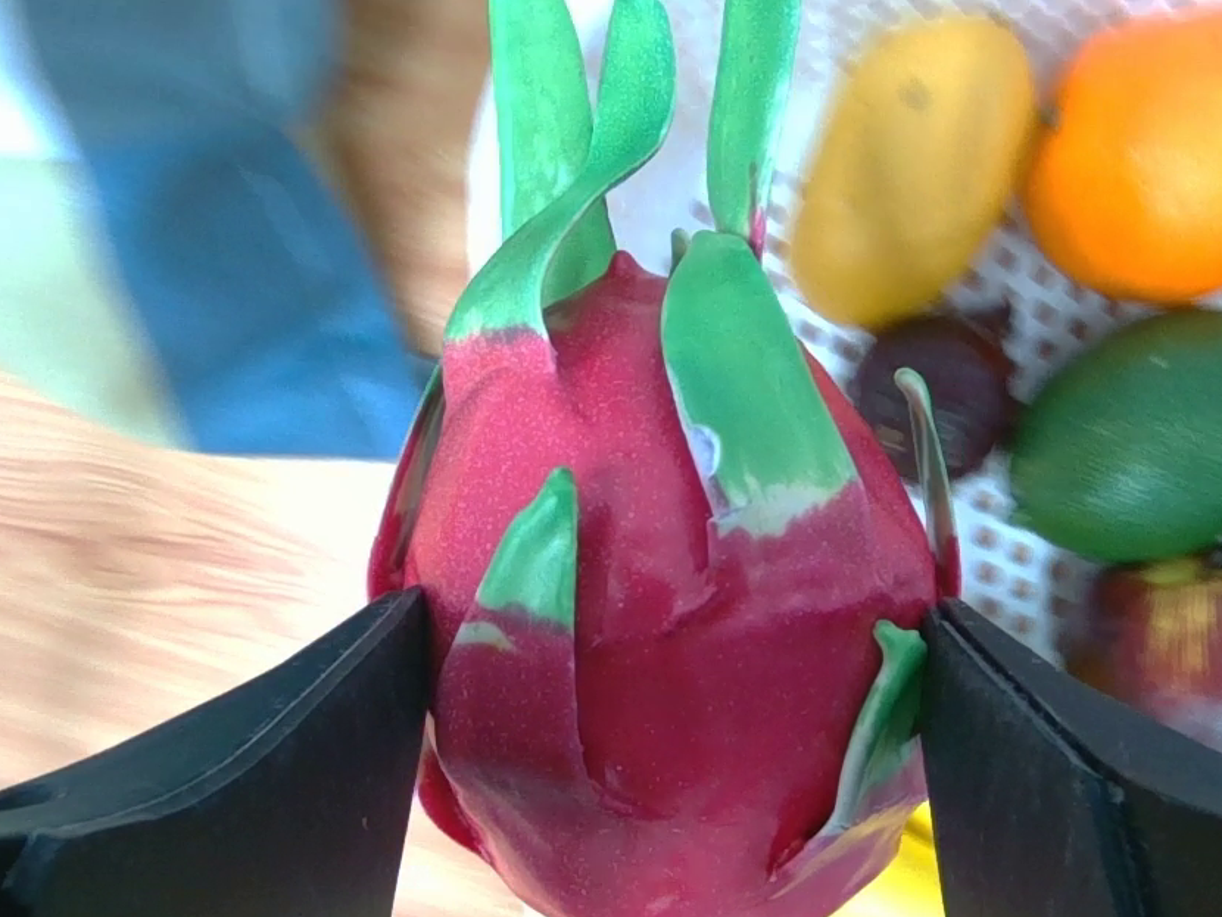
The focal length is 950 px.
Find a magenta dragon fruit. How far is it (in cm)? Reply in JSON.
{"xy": [677, 623], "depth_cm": 11.7}
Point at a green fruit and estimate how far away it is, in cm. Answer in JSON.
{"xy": [1163, 432], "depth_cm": 24.3}
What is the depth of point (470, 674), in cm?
12.4
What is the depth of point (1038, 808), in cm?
9.2
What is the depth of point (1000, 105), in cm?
24.4
